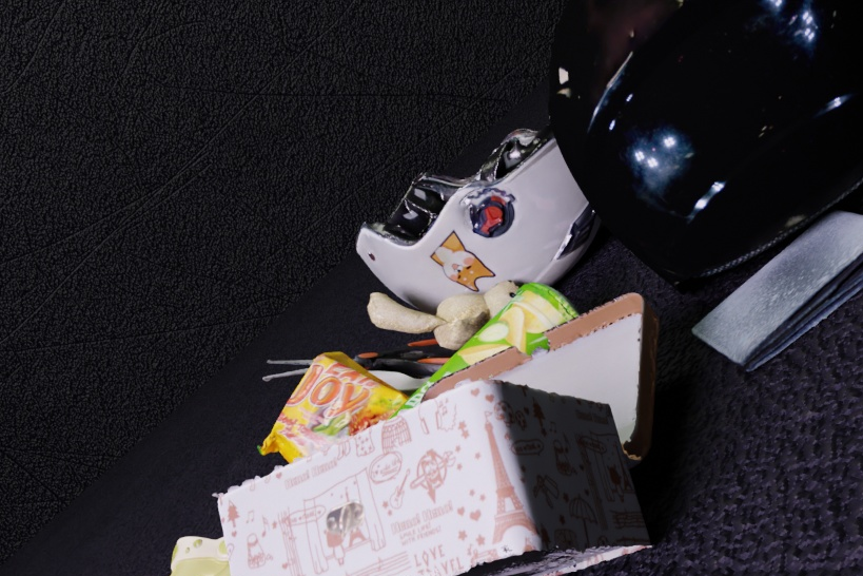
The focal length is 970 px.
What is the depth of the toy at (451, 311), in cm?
89.1
